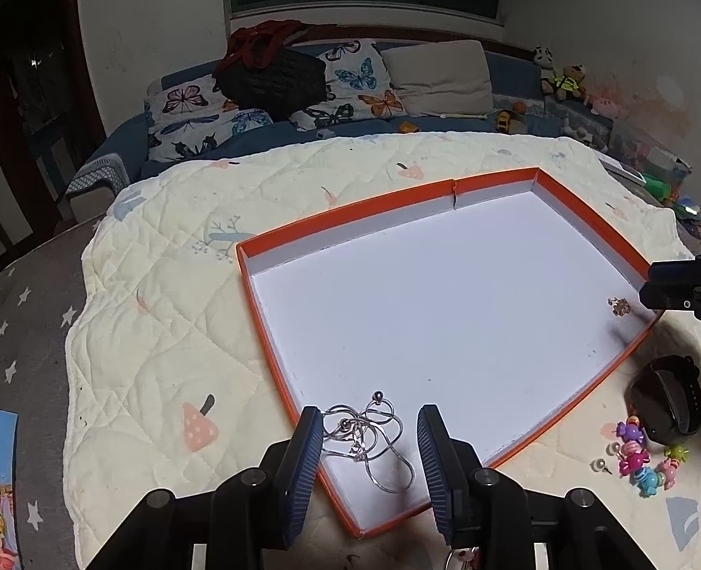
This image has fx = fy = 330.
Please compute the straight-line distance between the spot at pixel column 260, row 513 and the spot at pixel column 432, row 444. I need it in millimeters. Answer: It comes to 54 millimeters.
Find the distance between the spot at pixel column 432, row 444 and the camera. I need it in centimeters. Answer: It's about 8.8 centimeters away.
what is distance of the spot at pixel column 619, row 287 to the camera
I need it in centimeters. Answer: Estimated at 21.4 centimeters.
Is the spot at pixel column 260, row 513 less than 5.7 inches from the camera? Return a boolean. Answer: True
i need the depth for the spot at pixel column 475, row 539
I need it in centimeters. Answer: Looks like 5.5 centimeters.
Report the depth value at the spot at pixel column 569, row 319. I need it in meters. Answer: About 0.195 meters.
